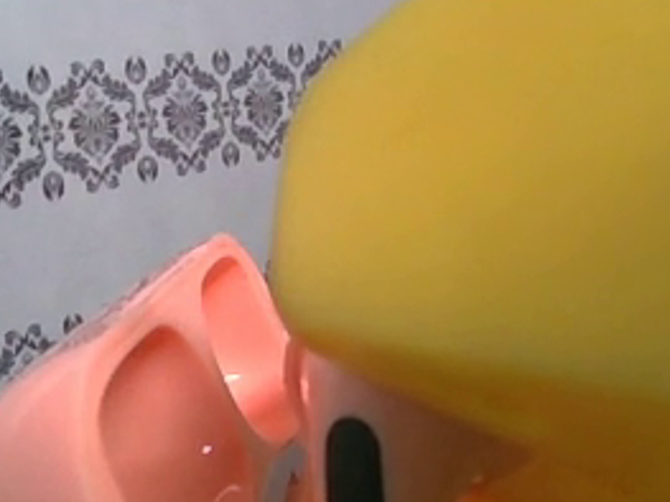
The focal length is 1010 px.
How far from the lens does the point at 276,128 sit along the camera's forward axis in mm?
643

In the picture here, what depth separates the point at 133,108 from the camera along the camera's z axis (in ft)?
1.868

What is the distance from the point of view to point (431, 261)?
4.4 cm

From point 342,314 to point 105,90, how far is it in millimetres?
532

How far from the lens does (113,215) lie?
0.567 metres

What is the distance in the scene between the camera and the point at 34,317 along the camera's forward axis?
54.0 centimetres

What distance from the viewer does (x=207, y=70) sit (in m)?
0.601

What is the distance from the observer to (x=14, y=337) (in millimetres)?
533

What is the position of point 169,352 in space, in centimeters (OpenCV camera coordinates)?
(-1.2, 0.8, 7.5)

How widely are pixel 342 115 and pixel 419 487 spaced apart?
0.020 m

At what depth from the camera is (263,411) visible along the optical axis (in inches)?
3.78

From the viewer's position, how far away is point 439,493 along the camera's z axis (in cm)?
5.3

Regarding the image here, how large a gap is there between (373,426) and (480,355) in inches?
0.52

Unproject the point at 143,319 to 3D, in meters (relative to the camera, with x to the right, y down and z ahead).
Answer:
(-0.013, 0.005, 0.071)

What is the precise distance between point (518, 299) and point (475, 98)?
11 mm

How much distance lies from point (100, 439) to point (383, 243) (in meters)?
0.019

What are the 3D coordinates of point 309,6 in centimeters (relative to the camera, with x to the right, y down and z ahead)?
(-1.6, -15.7, 64.9)
